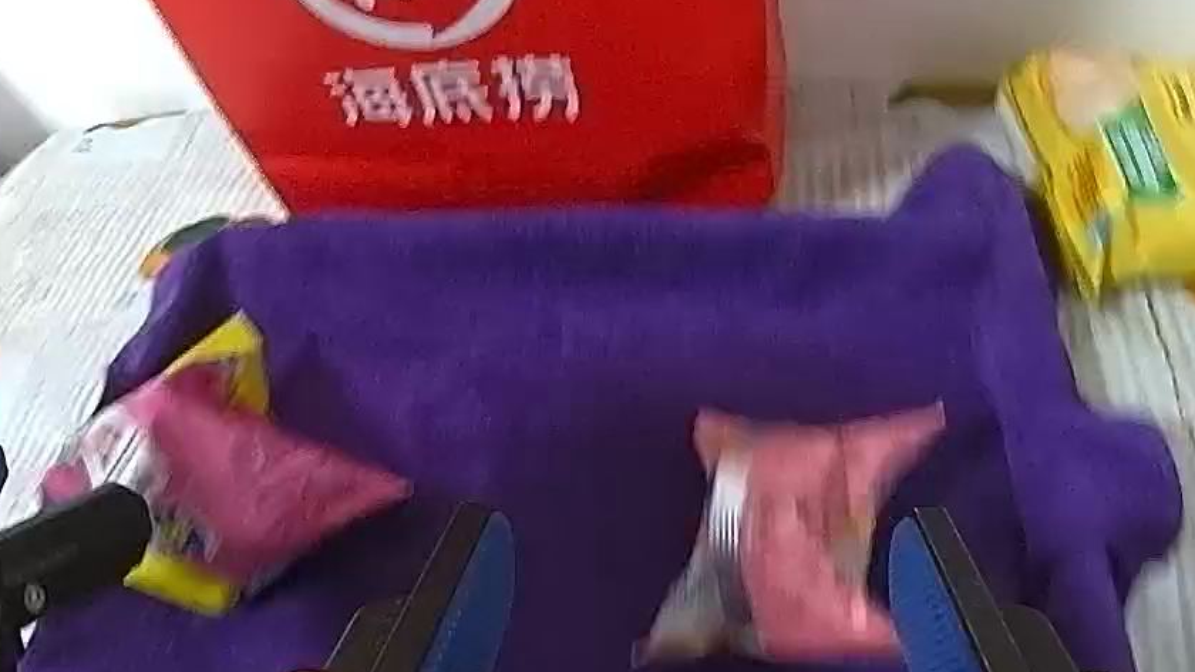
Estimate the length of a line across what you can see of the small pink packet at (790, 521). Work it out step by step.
Real span: about 6.2 cm
Edges: (790, 426), (790, 659)
Apparent span = 659 - 426 = 233 px
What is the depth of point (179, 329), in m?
0.30
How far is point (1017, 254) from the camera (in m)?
0.29
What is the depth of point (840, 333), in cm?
30.7
